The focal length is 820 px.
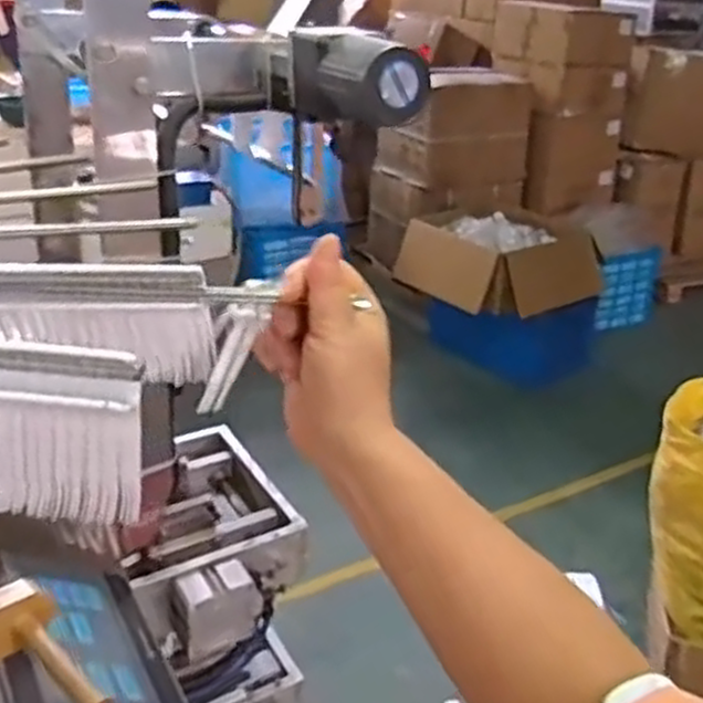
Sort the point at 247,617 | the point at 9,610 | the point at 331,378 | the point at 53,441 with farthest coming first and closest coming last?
the point at 247,617 → the point at 9,610 → the point at 331,378 → the point at 53,441

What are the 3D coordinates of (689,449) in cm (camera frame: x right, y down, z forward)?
(50.0, 14.3, 118.6)

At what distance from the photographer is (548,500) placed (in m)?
2.417

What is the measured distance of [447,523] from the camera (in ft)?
1.420

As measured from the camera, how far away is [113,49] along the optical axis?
676 mm

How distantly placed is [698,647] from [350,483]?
100.9cm

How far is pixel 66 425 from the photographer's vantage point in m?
0.363

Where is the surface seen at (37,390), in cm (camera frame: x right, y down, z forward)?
(-12.5, 1.3, 35.5)

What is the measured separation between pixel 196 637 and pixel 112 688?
0.270m

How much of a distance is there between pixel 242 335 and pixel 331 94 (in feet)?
1.009

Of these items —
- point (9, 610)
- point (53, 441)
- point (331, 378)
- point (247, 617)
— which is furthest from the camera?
point (247, 617)

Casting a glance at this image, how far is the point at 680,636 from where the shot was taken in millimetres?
1250

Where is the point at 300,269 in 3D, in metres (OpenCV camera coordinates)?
(-0.026, -0.046, 0.449)

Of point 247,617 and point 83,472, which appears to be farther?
point 247,617

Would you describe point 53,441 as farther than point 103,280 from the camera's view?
No

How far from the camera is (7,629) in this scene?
490mm

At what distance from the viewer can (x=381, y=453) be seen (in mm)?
435

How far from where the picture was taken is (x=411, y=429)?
296.3 cm

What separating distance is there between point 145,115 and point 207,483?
0.589 metres

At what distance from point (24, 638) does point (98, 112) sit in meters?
0.407

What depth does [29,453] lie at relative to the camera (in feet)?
1.200

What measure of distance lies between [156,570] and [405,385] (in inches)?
79.59
